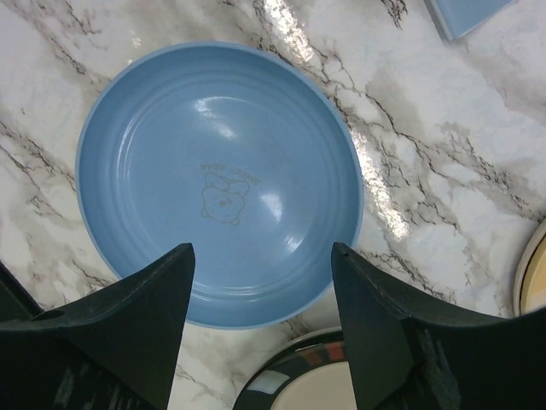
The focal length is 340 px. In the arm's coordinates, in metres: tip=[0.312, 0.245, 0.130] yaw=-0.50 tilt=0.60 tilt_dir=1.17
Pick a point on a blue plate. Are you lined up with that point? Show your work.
Blue plate: pixel (213, 149)
Spot straight below the gripper: (276, 197)
Error right in the picture ≈ -0.044 m
Error up in the picture ≈ 0.034 m
Picture right, in the arm's axes = (cos(yaw), sin(yaw)) = (cos(-0.50), sin(-0.50)) = (0.878, -0.479)
Picture up, in the arm's axes = (-sin(yaw), cos(yaw)) = (0.479, 0.878)
Move = error right * picture right + error up * picture up = -0.044 * (0.878, -0.479) + 0.034 * (0.479, 0.878) = (-0.022, 0.051) m
Goal = tip + move = (0.312, 0.245) + (-0.022, 0.051) = (0.290, 0.296) m
Distance to move = sqrt((-0.022)^2 + 0.051^2) = 0.056 m
Lined up (within 0.02 m)? 0.056 >= 0.02, so no
